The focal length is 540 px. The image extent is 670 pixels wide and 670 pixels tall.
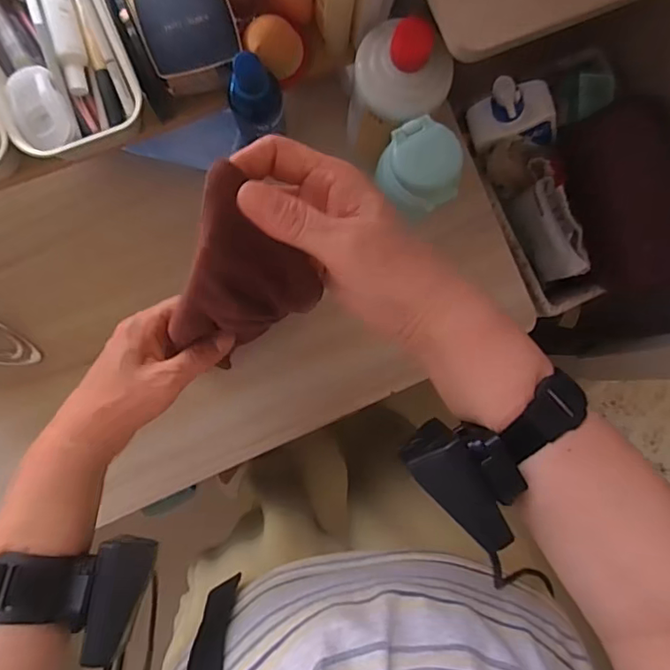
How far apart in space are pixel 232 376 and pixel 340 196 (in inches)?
12.67

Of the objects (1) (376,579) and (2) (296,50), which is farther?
(2) (296,50)

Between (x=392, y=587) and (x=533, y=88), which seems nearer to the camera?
(x=392, y=587)

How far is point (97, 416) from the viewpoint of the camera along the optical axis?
1.106 feet

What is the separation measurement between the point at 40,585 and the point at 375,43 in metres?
0.43

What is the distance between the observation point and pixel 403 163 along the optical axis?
0.40m

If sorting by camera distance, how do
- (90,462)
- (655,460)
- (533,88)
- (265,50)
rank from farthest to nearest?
(655,460)
(533,88)
(265,50)
(90,462)

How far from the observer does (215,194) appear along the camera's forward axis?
0.26m

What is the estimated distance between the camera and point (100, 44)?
43.5 centimetres

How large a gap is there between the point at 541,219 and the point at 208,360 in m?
0.40

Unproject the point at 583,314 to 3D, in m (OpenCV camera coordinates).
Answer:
(0.402, -0.033, 0.856)

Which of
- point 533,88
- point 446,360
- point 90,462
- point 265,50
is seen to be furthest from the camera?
point 533,88

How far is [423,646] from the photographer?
0.33 meters

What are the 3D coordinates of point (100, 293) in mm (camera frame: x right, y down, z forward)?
(-246, -43, 579)

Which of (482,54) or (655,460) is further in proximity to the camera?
(655,460)

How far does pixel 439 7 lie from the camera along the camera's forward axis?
0.36 meters

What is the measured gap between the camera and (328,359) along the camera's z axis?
55.9cm

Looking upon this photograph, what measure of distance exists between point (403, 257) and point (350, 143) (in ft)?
1.11

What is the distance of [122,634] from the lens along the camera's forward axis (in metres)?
0.34

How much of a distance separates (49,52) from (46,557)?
1.200ft

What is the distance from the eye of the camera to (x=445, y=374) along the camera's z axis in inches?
11.24

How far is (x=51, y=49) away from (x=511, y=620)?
543 mm

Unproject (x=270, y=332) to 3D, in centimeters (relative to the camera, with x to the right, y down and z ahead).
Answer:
(-6.4, -0.2, 55.0)
